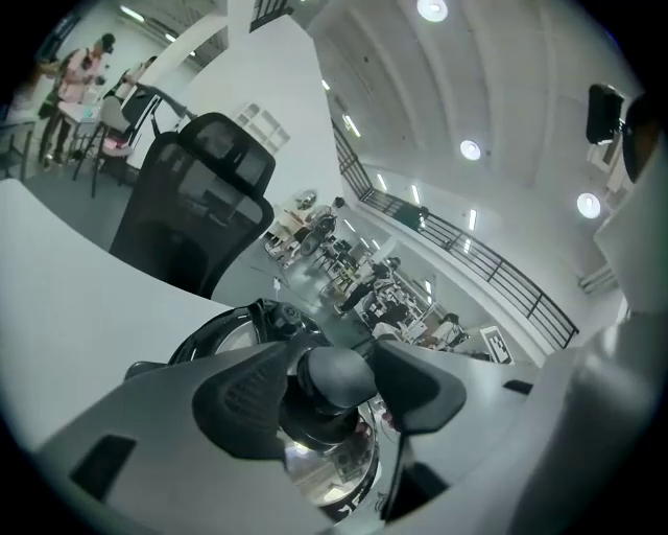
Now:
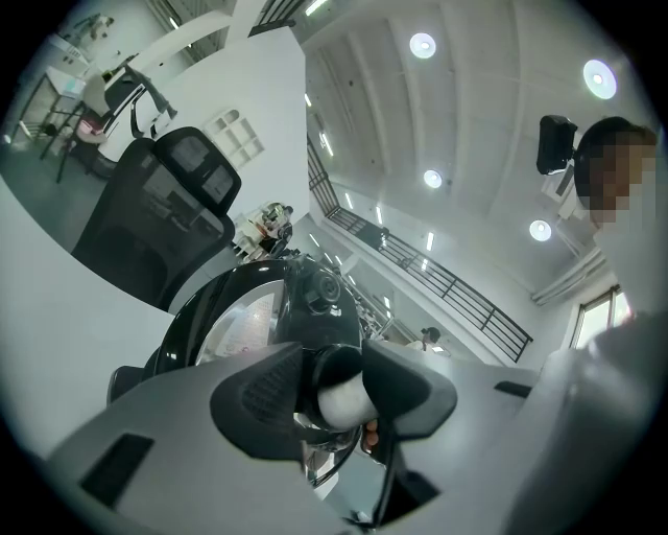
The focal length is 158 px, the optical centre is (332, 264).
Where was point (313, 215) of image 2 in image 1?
[347, 200]
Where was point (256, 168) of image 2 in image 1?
[284, 158]
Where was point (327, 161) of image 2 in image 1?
[355, 142]
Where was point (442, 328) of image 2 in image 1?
[486, 315]
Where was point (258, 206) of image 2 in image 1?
[291, 195]
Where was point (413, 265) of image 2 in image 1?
[456, 246]
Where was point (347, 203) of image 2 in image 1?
[380, 184]
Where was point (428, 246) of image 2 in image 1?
[471, 224]
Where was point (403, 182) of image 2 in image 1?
[438, 156]
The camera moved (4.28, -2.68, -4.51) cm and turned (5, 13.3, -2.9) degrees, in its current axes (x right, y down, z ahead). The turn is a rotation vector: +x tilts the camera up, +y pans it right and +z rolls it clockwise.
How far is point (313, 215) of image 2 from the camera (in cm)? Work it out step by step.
Same point in image 1: (347, 200)
Lens distortion: small
With the camera's turn undone = (347, 200) rotated by (-5, -13.3, 2.9) degrees = (313, 215)
Parallax in x = 313 - 313 = 0 px, too small to triangulate
Depth: about 636.4 cm
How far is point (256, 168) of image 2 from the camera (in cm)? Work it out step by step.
Same point in image 1: (284, 158)
Lens distortion: too large to triangulate
Depth: about 283.5 cm
